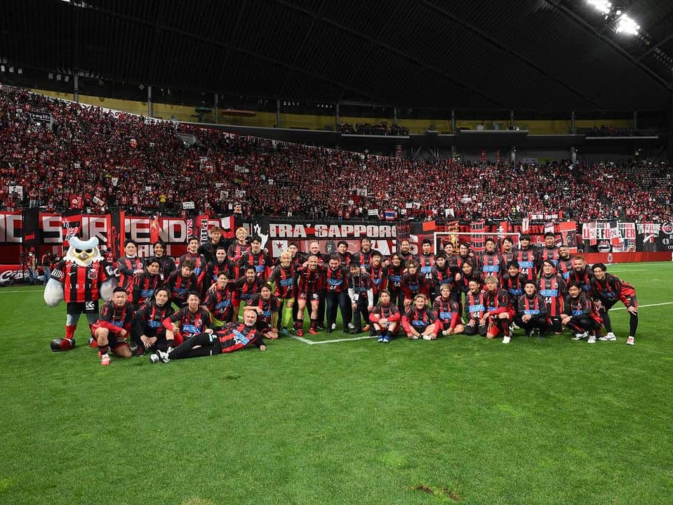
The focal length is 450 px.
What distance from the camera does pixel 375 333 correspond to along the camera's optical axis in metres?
9.05

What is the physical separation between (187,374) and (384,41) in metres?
38.1

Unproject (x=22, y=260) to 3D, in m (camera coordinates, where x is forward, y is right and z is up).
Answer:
(19.42, -13.46, -0.37)

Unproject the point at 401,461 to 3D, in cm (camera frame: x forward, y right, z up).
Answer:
(369, 54, -173)

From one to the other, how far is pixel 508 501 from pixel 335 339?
5.83 meters

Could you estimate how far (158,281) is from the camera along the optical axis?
28.6ft

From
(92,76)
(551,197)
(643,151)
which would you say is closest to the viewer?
(92,76)

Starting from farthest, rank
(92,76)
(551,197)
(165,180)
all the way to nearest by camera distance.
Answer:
(551,197) → (92,76) → (165,180)

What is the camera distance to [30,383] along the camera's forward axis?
6.00 metres

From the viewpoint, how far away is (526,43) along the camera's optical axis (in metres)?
39.6

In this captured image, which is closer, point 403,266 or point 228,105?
point 403,266

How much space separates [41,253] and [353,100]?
32750 mm

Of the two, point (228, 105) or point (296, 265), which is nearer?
point (296, 265)

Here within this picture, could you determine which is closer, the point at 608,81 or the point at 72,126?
the point at 72,126

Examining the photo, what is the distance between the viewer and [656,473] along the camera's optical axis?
3.49 m

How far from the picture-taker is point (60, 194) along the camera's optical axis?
23.1 m

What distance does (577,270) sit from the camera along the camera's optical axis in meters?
8.75

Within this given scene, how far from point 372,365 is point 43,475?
4287 mm

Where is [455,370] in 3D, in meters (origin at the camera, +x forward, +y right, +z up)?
(6.40, 1.72, -1.70)

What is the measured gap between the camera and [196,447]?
3972 mm

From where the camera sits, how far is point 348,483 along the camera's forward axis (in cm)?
334

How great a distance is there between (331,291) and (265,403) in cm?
478

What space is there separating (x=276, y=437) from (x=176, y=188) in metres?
26.9
